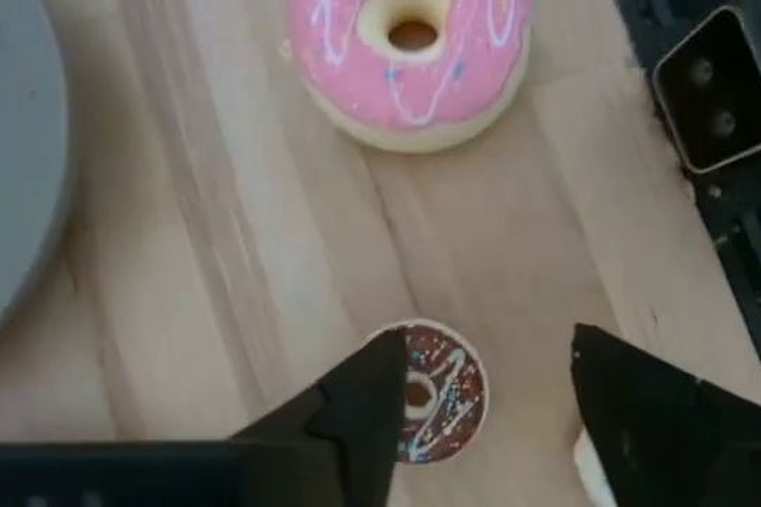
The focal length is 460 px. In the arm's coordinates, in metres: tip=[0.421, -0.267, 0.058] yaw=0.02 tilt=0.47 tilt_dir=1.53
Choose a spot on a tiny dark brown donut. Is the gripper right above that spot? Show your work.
Tiny dark brown donut: pixel (433, 392)
Going straight down, the gripper lands at: (466, 329)
Error right in the image ~ -0.013 m
Error up in the image ~ -0.020 m
Image right, in the arm's axes = (cos(yaw), sin(yaw)) = (cos(0.02), sin(0.02)) = (1.000, 0.020)
Image up, in the arm's axes = (-sin(yaw), cos(yaw)) = (-0.020, 1.000)
Move = error right * image right + error up * image up = -0.013 * (1.000, 0.020) + (-0.020) * (-0.020, 1.000) = (-0.013, -0.020) m
New position = tip + move = (0.421, -0.267) + (-0.013, -0.020) = (0.408, -0.287) m
Distance to move = sqrt((-0.013)**2 + (-0.020)**2) = 0.024 m
Lined up (within 0.02 m)? 0.024 >= 0.02, so no
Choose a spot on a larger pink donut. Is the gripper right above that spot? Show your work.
Larger pink donut: pixel (407, 58)
Going straight down, the gripper lands at: (466, 329)
Error right in the image ~ -0.021 m
Error up in the image ~ 0.090 m
Image right, in the arm's axes = (cos(yaw), sin(yaw)) = (cos(0.02), sin(0.02)) = (1.000, 0.020)
Image up, in the arm's axes = (-sin(yaw), cos(yaw)) = (-0.020, 1.000)
Move = error right * image right + error up * image up = -0.021 * (1.000, 0.020) + 0.090 * (-0.020, 1.000) = (-0.023, 0.090) m
New position = tip + move = (0.421, -0.267) + (-0.023, 0.090) = (0.398, -0.177) m
Distance to move = sqrt((-0.023)**2 + 0.090**2) = 0.093 m
Lined up (within 0.02 m)? 0.093 >= 0.02, so no
